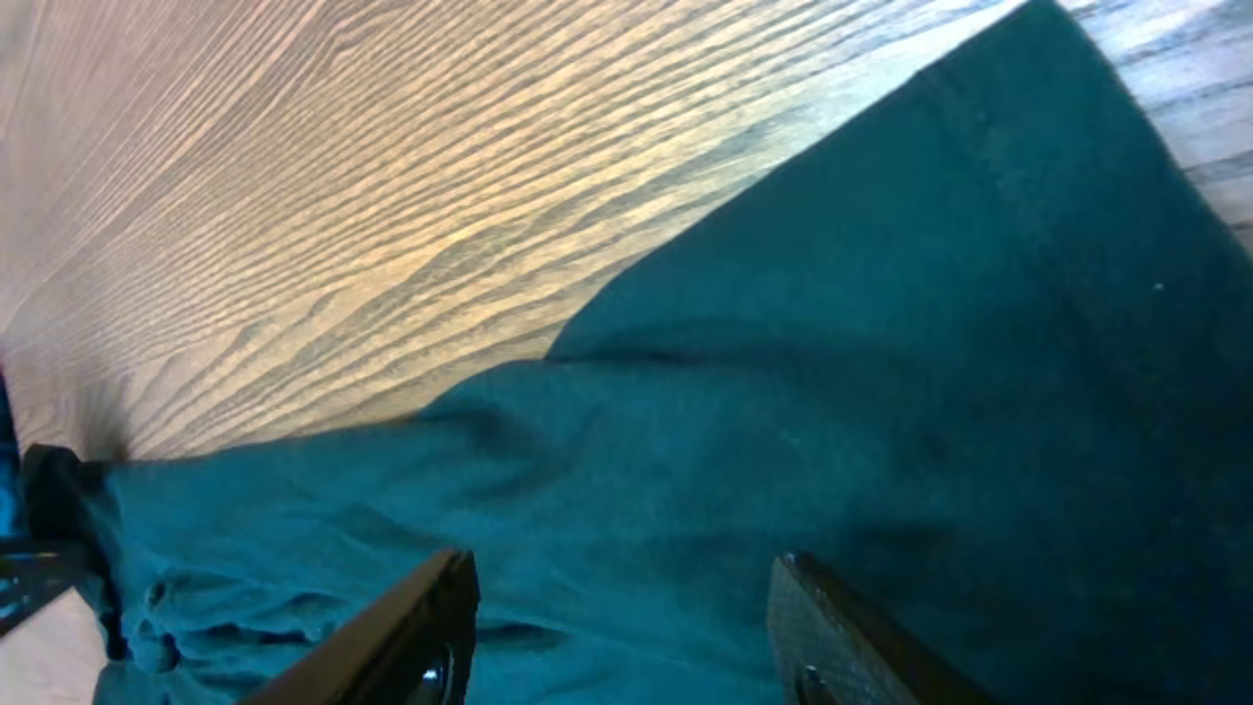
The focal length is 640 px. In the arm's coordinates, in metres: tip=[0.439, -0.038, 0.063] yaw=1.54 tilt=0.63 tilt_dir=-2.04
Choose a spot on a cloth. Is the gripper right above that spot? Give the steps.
Cloth: at (907, 380)
Where the gripper would land: (773, 462)
Offset right in the image ≈ 0.027 m
Offset up in the image ≈ 0.023 m
Image right, in the arm's axes = (cos(yaw), sin(yaw)) = (cos(1.54), sin(1.54)) = (0.031, 1.000)
Image up, in the arm's axes = (-sin(yaw), cos(yaw)) = (-1.000, 0.031)
Move = offset right × image right + offset up × image up = 0.027 × (0.031, 1.000) + 0.023 × (-1.000, 0.031) = (-0.022, 0.028) m
Target = tip + move = (0.439, -0.038) + (-0.022, 0.028) = (0.417, -0.010) m
Distance to move = √((-0.022)² + 0.028²) = 0.036 m
Lined up (within 0.02 m)? 0.036 ≥ 0.02, so no
